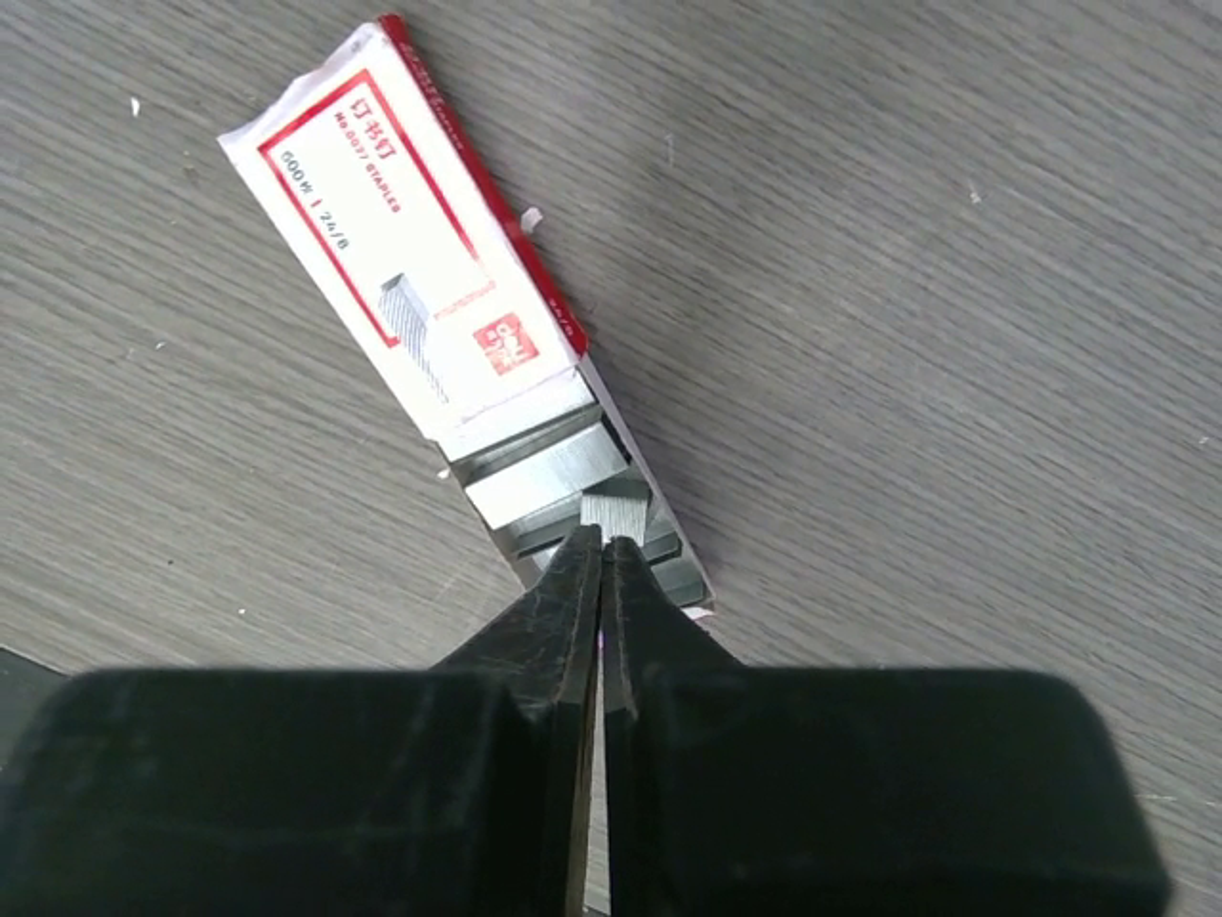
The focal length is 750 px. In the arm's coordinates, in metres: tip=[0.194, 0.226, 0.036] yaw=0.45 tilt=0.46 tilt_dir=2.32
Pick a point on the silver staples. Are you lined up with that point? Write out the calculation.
Silver staples: at (545, 474)
Where the gripper would land: (610, 512)
Offset right in the picture ≈ -0.014 m
Offset up in the picture ≈ 0.009 m
Picture right, in the arm's axes = (cos(yaw), sin(yaw)) = (cos(0.45), sin(0.45)) = (0.900, 0.435)
Picture up, in the arm's axes = (-sin(yaw), cos(yaw)) = (-0.435, 0.900)
Move = offset right * picture right + offset up * picture up = -0.014 * (0.900, 0.435) + 0.009 * (-0.435, 0.900) = (-0.017, 0.002) m
Goal = tip + move = (0.194, 0.226) + (-0.017, 0.002) = (0.177, 0.228) m
Distance to move = sqrt((-0.017)^2 + 0.002^2) = 0.017 m
Lined up (within 0.02 m)? 0.017 < 0.02, so yes
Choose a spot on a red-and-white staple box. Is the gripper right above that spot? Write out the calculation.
Red-and-white staple box: at (398, 268)
Where the gripper would land: (610, 512)
Offset right in the picture ≈ -0.039 m
Offset up in the picture ≈ 0.052 m
Picture right, in the arm's axes = (cos(yaw), sin(yaw)) = (cos(0.45), sin(0.45)) = (0.900, 0.435)
Picture up, in the arm's axes = (-sin(yaw), cos(yaw)) = (-0.435, 0.900)
Move = offset right * picture right + offset up * picture up = -0.039 * (0.900, 0.435) + 0.052 * (-0.435, 0.900) = (-0.058, 0.030) m
Goal = tip + move = (0.194, 0.226) + (-0.058, 0.030) = (0.136, 0.256) m
Distance to move = sqrt((-0.058)^2 + 0.030^2) = 0.065 m
Lined up (within 0.02 m)? 0.065 >= 0.02, so no
